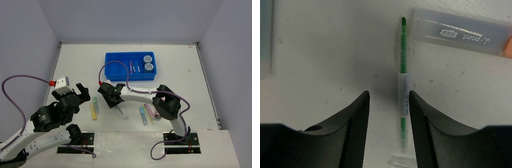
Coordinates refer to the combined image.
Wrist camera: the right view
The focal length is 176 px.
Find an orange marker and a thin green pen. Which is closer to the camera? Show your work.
Orange marker: at (467, 37), depth ≈ 13.1 cm
Thin green pen: at (402, 77), depth ≈ 15.3 cm
Depths: 13.1 < 15.3
Closer to the camera: orange marker
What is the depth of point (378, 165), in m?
0.212
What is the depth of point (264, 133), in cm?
3.3
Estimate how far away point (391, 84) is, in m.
0.163
